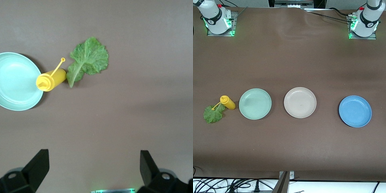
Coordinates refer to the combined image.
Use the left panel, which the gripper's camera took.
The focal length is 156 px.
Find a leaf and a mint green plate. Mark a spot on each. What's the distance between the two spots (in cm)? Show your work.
Leaf: at (87, 60), depth ≈ 50.3 cm
Mint green plate: at (10, 80), depth ≈ 53.4 cm
Offset across the image ≈ 27.6 cm
Depth offset = 53.4 - 50.3 = 3.1 cm
Total distance = sqrt(offset across the image^2 + depth offset^2) = sqrt(27.6^2 + 3.1^2) = 27.8 cm
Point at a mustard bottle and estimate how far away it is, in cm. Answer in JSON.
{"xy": [51, 79], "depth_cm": 40.4}
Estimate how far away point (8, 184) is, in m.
0.096
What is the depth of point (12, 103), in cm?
54.9
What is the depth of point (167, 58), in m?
0.525
